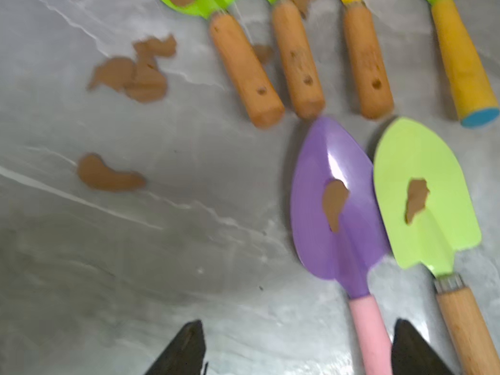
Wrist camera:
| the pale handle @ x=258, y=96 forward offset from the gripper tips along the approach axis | 13.1 centimeters. |
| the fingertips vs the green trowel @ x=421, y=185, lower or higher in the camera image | Lower. |
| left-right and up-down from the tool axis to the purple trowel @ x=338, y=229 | Right by 2.9 centimeters, down by 5.1 centimeters. |
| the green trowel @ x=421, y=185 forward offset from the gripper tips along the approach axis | 13.8 centimeters. |
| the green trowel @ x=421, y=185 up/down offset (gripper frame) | Down by 3.3 centimeters. |
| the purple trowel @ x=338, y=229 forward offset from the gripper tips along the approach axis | 11.4 centimeters. |
